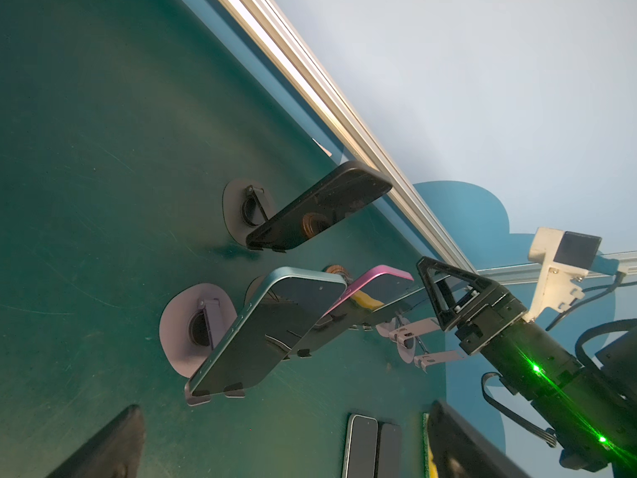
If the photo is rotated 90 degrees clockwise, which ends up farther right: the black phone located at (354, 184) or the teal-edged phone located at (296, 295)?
the black phone
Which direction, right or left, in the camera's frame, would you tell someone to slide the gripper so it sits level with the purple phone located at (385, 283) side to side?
right
